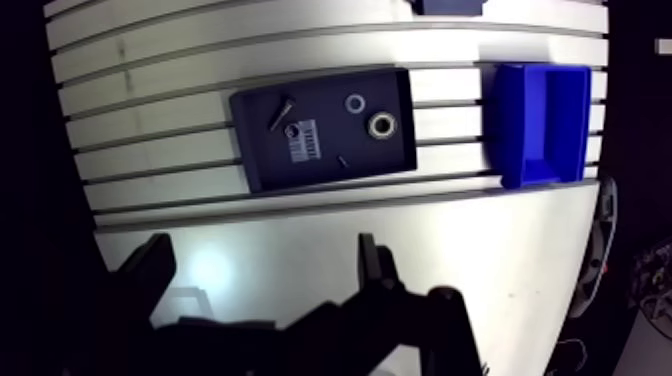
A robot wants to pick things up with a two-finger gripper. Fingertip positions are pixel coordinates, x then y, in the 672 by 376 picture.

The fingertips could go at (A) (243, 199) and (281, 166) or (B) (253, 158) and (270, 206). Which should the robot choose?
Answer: A

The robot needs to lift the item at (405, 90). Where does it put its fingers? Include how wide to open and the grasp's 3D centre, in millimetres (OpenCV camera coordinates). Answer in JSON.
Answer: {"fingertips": [[316, 67], [320, 91]], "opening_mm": 29, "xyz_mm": [-16, -140, 437]}

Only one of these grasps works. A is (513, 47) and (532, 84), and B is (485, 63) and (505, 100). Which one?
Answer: A

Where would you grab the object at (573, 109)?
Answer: [[496, 125], [529, 118]]

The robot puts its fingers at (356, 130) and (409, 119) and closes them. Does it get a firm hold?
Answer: No

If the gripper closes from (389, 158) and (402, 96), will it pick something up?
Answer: No

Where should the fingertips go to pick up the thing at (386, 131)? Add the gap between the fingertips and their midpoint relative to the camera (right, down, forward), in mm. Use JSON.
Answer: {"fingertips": [[378, 145], [381, 103]], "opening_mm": 52, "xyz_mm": [59, -90, 462]}

